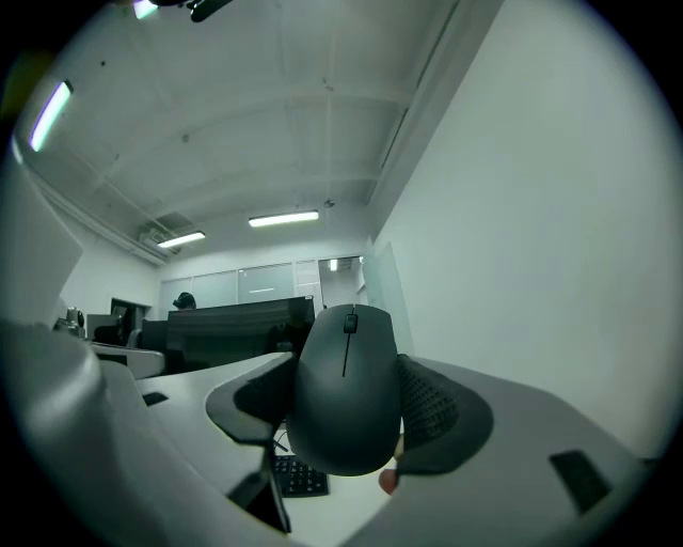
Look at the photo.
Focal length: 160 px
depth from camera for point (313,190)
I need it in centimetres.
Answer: About 352.3 cm.
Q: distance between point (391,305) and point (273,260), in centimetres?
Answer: About 275.1 cm.
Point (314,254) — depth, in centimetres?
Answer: About 373.0 cm.
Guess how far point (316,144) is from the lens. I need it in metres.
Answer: About 2.416 m.
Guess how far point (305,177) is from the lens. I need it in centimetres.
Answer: About 289.5 cm.
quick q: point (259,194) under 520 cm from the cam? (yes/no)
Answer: Yes.
